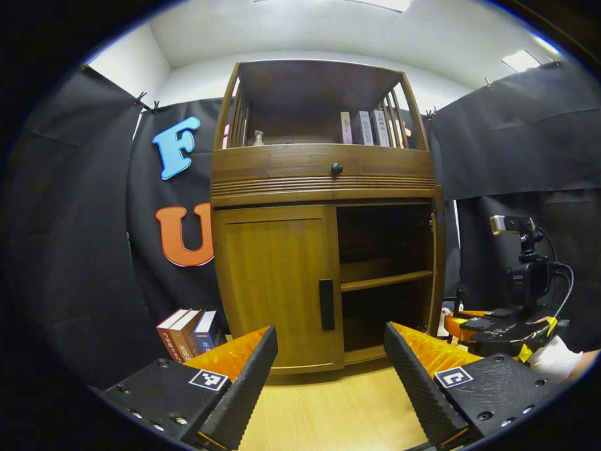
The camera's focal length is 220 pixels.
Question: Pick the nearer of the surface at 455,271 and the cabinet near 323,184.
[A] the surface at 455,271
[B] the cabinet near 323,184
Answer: B

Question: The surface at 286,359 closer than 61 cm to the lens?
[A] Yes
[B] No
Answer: A

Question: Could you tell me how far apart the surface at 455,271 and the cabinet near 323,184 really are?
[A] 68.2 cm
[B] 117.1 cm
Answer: B

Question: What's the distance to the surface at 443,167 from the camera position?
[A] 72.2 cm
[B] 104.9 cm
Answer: B

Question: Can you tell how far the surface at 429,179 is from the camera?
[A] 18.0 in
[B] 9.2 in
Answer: A

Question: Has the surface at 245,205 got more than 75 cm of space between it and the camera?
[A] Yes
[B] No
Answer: B

